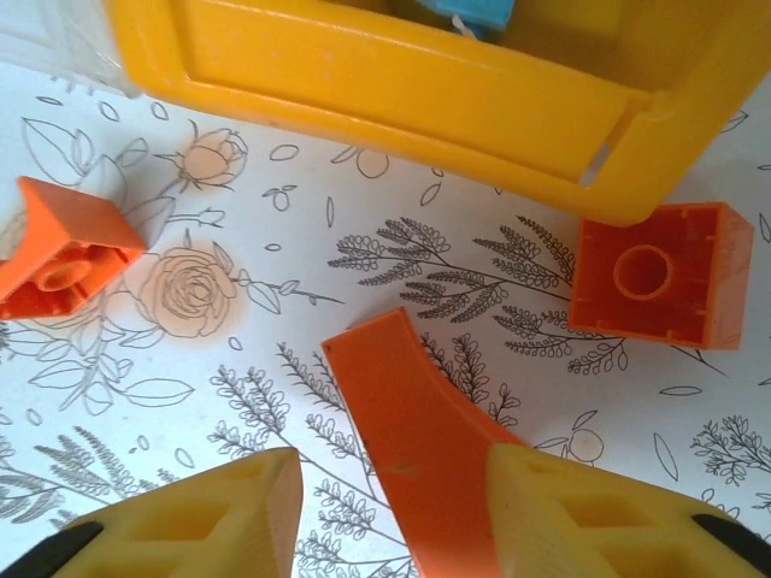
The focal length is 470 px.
### If each half of the frame held a separate inventory, which half's inventory, left or right, would contain the studded orange brick located at 60,247?
Left.

### To shift the view from the studded orange brick located at 60,247 toward the upturned orange brick located at 657,277, should the camera pan right or left?
Right.

### To come at the upturned orange brick located at 657,277 from its side facing the gripper, should you approach it from its left or right, in the camera's view?
Left.

